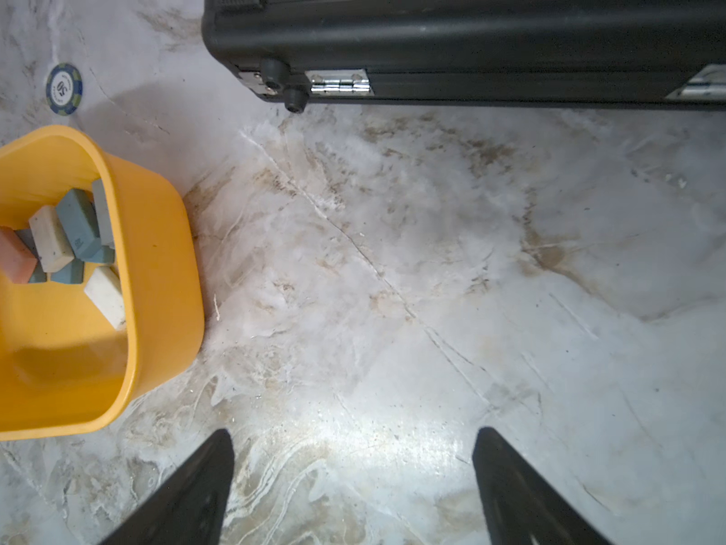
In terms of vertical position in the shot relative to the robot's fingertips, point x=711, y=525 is further down.
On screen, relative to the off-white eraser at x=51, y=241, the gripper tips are lower.
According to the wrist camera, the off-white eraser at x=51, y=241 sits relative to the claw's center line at 0.1 centimetres up.
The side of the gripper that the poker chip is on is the left.
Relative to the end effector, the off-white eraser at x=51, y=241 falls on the left.
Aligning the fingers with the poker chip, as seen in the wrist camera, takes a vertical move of 10.7 centimetres up.
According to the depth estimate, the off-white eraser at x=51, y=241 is 23.7 centimetres from the camera.
